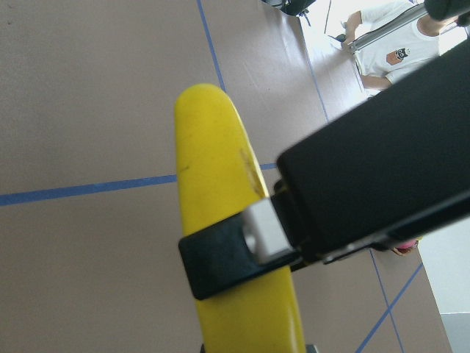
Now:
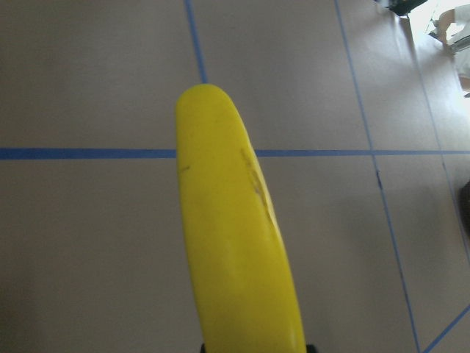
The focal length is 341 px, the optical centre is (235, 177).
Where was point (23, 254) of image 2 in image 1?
out of view
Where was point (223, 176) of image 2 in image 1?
moved
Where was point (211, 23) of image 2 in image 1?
out of view
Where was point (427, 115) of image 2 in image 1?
[322, 118]
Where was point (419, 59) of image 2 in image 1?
[312, 60]
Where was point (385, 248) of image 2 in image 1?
hidden
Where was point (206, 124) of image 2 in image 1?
moved
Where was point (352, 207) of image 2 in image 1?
hidden
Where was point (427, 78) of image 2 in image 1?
[322, 79]
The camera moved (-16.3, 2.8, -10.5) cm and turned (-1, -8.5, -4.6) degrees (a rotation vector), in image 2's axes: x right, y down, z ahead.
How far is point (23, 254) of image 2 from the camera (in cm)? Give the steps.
Match in image 1: out of view, so can't triangulate
Depth by eye: about 26.9 cm
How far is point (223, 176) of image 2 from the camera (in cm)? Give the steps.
Match in image 1: it moved, so can't triangulate
Depth by eye: about 13.5 cm
